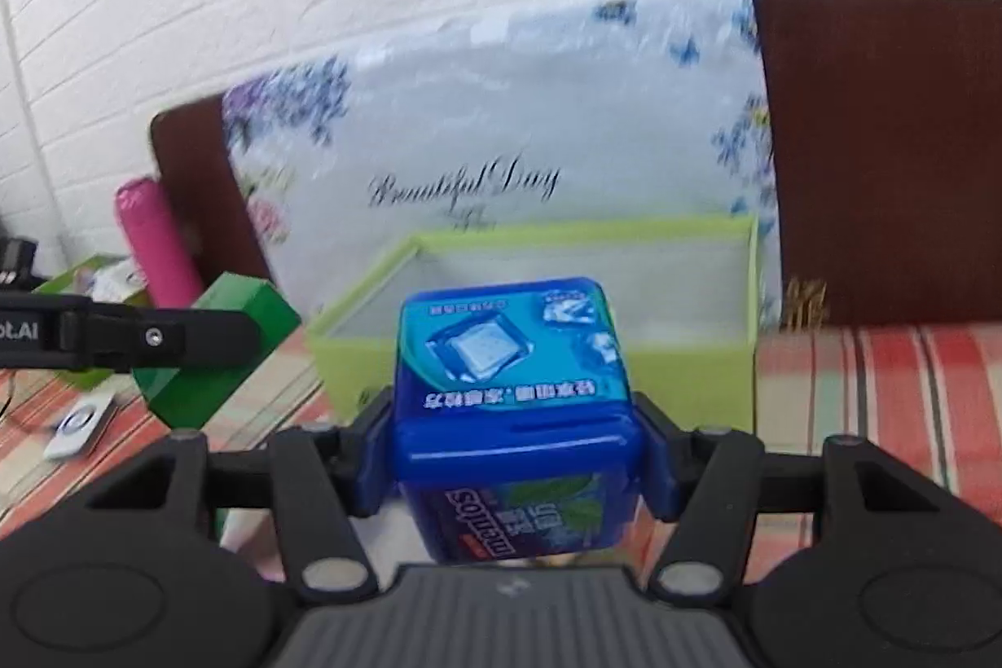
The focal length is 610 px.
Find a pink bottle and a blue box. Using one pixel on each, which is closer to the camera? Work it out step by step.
Pink bottle: at (145, 217), depth ≈ 57.6 cm
Blue box: at (516, 433), depth ≈ 11.0 cm
Comparison: 11.0 < 57.6
Closer to the camera: blue box
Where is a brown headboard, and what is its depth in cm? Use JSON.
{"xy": [906, 103], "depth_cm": 32.8}
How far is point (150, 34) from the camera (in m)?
0.570
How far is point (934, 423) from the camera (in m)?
0.286
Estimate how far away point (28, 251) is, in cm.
73.1
